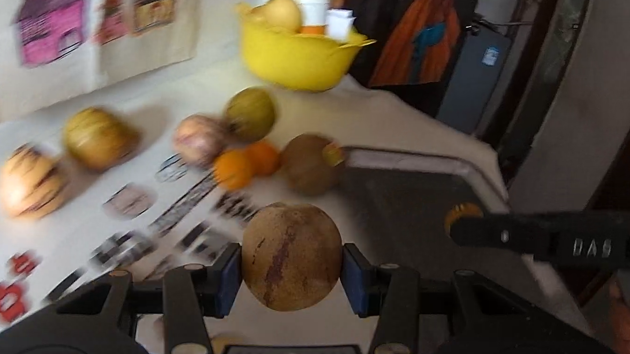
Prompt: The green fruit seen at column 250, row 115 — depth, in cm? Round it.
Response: The green fruit seen at column 250, row 115 sits about 33 centimeters away.

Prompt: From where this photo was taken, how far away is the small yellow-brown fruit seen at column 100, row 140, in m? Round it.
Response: The small yellow-brown fruit seen at column 100, row 140 sits about 0.24 meters away.

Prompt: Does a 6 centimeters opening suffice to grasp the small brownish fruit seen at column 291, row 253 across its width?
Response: yes

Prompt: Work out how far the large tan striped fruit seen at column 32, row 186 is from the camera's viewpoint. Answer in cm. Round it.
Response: About 18 centimeters from the camera.

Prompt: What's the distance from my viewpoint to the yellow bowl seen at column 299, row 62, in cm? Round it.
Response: Maybe 46 centimeters.

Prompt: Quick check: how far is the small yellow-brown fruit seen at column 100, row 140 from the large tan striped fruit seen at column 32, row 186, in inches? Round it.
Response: About 3 inches.

